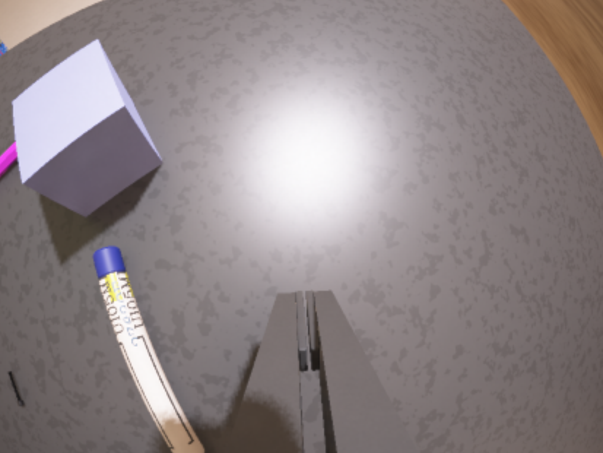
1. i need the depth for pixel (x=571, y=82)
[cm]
23.9
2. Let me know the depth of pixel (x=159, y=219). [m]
0.131
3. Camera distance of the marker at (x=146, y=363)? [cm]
10.4
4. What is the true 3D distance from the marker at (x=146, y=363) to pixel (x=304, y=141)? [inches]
5.2
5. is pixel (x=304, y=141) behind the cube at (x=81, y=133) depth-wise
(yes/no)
Yes.
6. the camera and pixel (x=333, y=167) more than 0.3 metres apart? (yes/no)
No.
